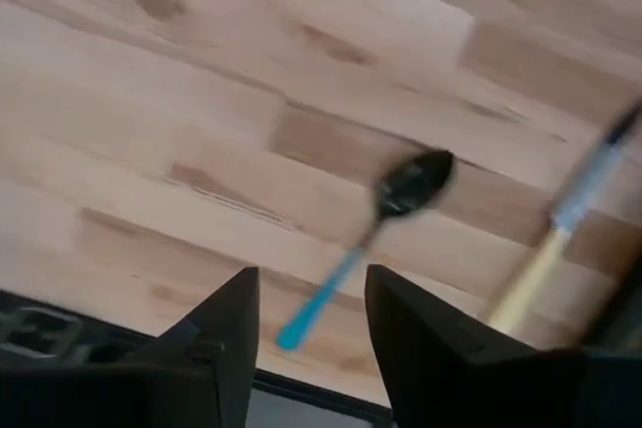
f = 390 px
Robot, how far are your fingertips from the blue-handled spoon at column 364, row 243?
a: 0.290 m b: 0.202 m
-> b
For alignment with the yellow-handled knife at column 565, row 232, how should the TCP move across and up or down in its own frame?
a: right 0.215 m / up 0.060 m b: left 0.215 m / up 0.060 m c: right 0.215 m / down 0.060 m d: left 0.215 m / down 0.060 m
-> c
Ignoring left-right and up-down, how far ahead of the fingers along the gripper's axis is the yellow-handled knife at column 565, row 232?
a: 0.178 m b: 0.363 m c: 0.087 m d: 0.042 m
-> a
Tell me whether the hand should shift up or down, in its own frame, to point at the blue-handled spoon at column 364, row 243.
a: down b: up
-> a
